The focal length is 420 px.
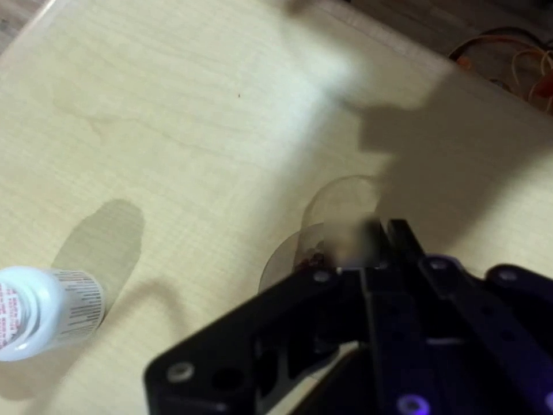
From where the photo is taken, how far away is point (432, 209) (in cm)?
31.7

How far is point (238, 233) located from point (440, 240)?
153mm

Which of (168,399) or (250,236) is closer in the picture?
(168,399)

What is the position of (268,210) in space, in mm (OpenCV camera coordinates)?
(-6, 2, 318)

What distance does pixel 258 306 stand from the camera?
0.107 m

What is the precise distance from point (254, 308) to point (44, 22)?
13.57 inches

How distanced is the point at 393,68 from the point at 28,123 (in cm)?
28.5

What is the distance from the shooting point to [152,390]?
8.1 cm

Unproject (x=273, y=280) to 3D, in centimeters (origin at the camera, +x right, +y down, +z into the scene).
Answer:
(-0.2, 5.3, 30.7)

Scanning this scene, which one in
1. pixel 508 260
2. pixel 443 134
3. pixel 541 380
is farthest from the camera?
pixel 443 134

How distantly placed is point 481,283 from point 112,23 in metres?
0.341

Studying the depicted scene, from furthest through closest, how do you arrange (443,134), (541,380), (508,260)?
(443,134) > (508,260) > (541,380)

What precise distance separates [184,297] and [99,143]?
0.434ft

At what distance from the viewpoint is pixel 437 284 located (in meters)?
0.116

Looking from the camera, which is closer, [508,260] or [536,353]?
[536,353]

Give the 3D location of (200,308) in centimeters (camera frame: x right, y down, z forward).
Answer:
(-5.4, 7.2, 30.5)

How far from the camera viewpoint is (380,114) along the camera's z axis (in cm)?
33.2

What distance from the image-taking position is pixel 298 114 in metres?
0.333

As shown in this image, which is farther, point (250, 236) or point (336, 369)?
point (250, 236)

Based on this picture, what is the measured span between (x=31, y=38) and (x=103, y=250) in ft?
0.584

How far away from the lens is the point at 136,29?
34.8 cm

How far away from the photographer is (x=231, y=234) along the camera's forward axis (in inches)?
12.39

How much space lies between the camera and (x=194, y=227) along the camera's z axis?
0.316m
